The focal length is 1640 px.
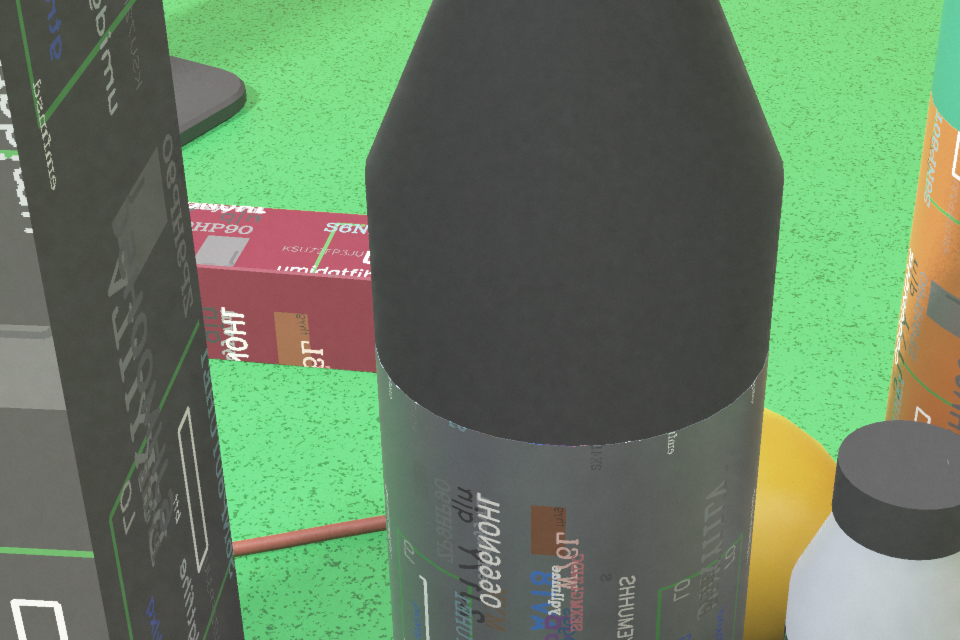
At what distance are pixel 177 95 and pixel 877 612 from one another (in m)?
0.494

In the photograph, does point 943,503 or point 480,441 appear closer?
point 480,441

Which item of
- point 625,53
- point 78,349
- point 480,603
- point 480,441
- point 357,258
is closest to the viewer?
point 78,349

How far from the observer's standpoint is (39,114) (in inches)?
7.22

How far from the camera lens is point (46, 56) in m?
0.185

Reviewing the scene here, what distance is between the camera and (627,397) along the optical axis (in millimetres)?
282

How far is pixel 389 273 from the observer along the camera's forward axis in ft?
0.954

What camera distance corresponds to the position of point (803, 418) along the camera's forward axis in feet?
1.793

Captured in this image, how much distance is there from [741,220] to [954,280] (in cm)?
14.6

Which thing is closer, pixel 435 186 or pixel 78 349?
pixel 78 349

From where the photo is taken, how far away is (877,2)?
85.4 centimetres

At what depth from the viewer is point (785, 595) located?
0.401 m

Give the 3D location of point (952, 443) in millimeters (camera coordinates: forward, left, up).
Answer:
(341, -98, -26)

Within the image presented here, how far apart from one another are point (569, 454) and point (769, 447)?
0.140 m

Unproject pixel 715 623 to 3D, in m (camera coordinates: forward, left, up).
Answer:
(0.325, -0.047, -0.060)

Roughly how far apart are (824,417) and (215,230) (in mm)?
221

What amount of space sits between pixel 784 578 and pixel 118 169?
238 millimetres

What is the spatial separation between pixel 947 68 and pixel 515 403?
165 millimetres

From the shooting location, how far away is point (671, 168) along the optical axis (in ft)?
0.879

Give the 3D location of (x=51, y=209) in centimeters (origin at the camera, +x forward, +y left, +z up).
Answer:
(18.8, 4.9, 1.3)

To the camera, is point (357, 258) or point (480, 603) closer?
point (480, 603)

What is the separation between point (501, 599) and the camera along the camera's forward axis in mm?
309

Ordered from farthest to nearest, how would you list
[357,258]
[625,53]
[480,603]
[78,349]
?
1. [357,258]
2. [480,603]
3. [625,53]
4. [78,349]
